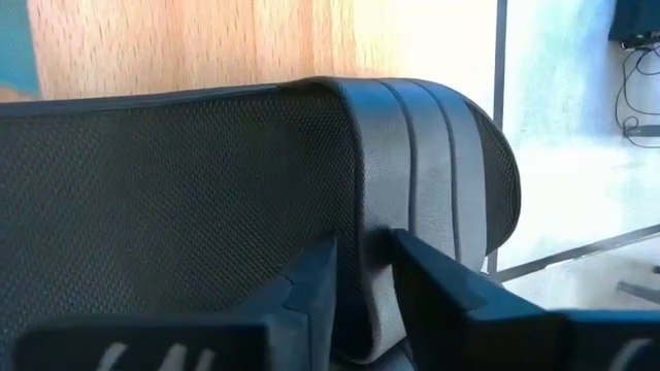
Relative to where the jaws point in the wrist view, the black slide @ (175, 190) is 0.017m up.
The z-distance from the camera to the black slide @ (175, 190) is 0.108m.
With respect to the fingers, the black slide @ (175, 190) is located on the left.
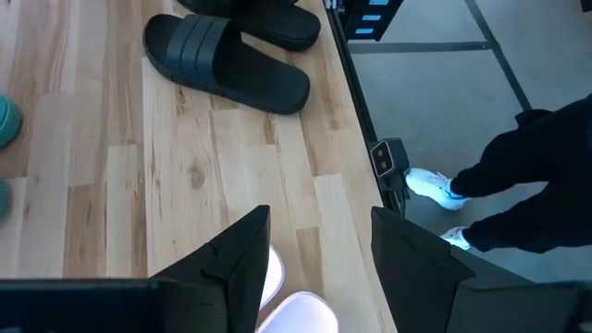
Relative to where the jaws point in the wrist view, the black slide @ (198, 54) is 0.064m up.
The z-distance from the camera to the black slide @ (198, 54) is 0.400m.
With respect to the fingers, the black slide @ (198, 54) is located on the left.
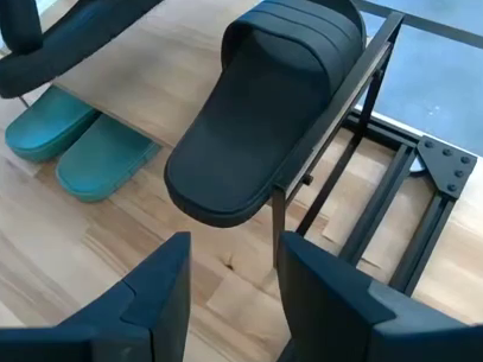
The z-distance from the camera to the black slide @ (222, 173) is 0.277m.
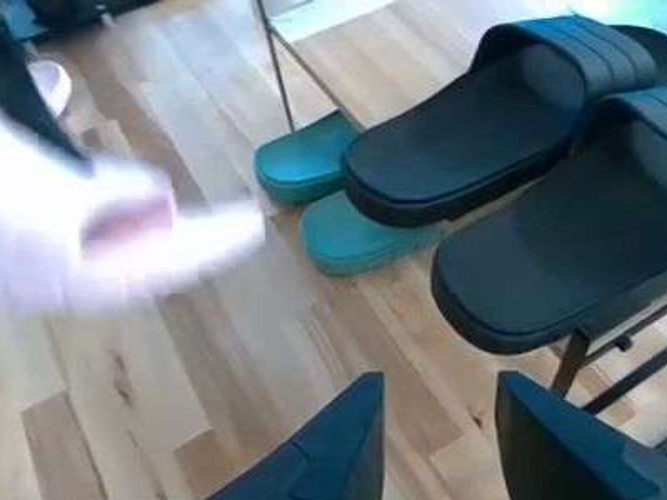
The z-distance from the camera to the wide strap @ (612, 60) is 0.324m.
